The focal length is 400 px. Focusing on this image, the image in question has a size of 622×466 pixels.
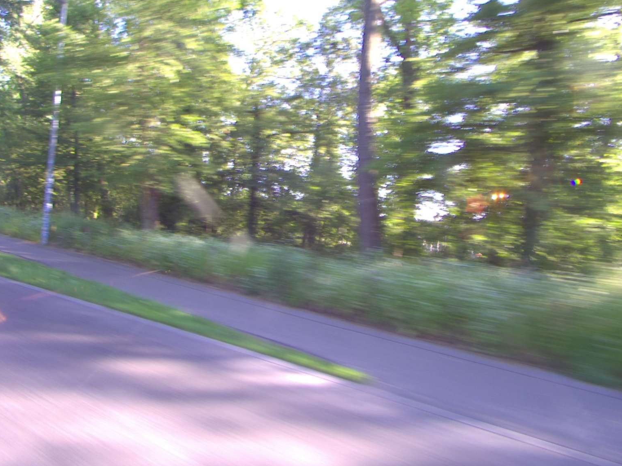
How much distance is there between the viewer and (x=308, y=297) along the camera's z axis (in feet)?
27.2

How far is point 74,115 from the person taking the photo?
1169 centimetres

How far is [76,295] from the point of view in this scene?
7.18 meters

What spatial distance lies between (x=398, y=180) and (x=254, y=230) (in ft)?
23.5

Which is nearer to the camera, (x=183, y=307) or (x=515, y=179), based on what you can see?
(x=183, y=307)

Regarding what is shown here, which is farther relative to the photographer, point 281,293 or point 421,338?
point 281,293

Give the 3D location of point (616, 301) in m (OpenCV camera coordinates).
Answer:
(4.45, 0.97, 6.14)

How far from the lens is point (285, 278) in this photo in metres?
8.55

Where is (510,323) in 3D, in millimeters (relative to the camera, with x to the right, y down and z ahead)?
(3053, 1336, 6325)

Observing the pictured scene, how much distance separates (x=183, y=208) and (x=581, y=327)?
60.3 feet

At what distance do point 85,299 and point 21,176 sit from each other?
37458mm

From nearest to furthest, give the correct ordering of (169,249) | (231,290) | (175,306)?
(175,306)
(231,290)
(169,249)

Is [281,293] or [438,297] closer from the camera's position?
[438,297]

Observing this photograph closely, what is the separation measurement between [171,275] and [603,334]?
9.25 metres

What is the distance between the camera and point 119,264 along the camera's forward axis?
11.7 meters

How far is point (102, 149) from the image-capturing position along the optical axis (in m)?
11.7

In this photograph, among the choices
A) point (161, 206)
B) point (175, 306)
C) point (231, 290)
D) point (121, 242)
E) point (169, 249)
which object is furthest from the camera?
point (161, 206)

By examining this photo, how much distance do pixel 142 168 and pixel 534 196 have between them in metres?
9.74

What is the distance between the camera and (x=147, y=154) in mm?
11357

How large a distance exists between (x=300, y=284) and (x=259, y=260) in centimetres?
163

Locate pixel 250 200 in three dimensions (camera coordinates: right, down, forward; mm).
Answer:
(-2616, -1323, 17070)

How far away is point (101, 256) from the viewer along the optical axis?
41.7ft

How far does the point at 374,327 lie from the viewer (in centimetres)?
743
